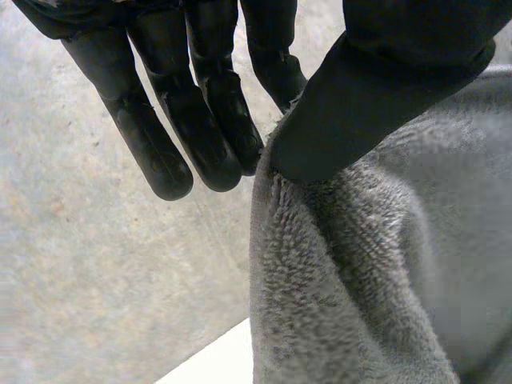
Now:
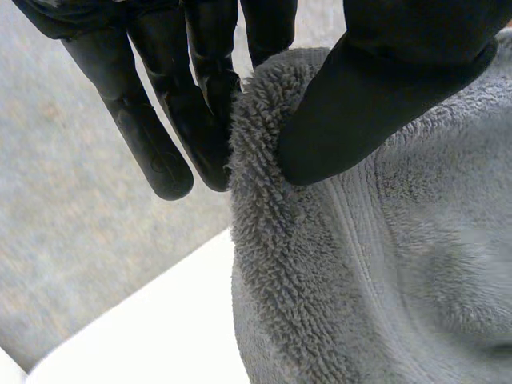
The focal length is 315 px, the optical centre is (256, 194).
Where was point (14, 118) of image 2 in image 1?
[17, 214]
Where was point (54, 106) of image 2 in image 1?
[61, 200]
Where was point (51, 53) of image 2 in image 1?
[65, 149]
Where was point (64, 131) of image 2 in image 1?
[67, 226]
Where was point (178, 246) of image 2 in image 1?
[175, 349]
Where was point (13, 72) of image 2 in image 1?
[24, 168]
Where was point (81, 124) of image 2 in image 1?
[85, 218]
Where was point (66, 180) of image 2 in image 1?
[62, 277]
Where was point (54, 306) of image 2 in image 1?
out of view
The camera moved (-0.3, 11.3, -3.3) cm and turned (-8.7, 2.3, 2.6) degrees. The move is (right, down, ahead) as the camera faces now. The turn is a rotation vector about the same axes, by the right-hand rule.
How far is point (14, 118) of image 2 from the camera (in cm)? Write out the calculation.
Match in image 1: (17, 214)
Lens distortion: small
With the camera's turn undone = (17, 214) rotated by (8.7, -2.3, -2.6) degrees = (-3, 177)
Parallax in y = 177 - 118 = 59 px
Pixels from centre = 177 - 194 = -17 px
Depth = (focal length × move down - pixels from centre × move ahead) / parallax = (315 × 11.3 - (-17) × (-3.3)) / 59 = (3559.5 - 56.1) / 59 = 3503.4 / 59 = 59.4 cm
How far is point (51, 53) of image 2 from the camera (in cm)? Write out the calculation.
Match in image 1: (65, 149)
Lens distortion: small
With the camera's turn undone = (65, 149) rotated by (8.7, -2.3, -2.6) degrees = (38, 107)
Parallax in y = 107 - 53 = 54 px
Pixels from centre = 107 - 194 = -87 px
Depth = (focal length × move down - pixels from centre × move ahead) / parallax = (315 × 11.3 - (-87) × (-3.3)) / 54 = (3559.5 - 287.1) / 54 = 3272.4 / 54 = 60.6 cm
